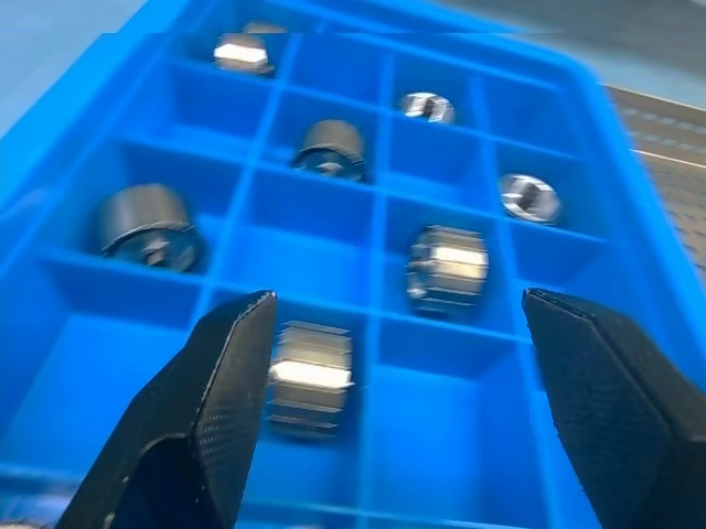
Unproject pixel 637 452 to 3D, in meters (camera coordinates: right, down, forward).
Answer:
(0.042, 0.028, 0.064)

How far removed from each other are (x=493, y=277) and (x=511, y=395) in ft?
0.151

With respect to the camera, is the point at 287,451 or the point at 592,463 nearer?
the point at 592,463

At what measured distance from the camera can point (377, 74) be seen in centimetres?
22.8

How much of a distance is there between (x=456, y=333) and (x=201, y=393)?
0.327 feet

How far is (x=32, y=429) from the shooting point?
0.123m

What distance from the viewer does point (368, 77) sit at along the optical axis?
230 mm

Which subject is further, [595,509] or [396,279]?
[396,279]

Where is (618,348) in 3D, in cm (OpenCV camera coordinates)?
(4.3, 1.3, 6.9)

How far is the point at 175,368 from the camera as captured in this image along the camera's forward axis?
0.224 feet

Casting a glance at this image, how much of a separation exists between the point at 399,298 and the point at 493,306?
0.038 meters

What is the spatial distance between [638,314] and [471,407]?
0.070 meters

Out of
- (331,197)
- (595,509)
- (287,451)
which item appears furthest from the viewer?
(331,197)

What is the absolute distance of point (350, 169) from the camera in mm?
186

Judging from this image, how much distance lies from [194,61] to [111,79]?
0.067 m

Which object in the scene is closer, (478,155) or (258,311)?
(258,311)

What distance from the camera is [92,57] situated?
0.476 ft

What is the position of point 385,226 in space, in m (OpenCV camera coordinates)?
(0.013, -0.017, 0.182)

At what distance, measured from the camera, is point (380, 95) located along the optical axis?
0.221 meters

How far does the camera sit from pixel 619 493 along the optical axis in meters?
0.068

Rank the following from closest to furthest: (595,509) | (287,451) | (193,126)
(595,509) < (287,451) < (193,126)

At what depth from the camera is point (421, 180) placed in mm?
224

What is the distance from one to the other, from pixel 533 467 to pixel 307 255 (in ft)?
0.370
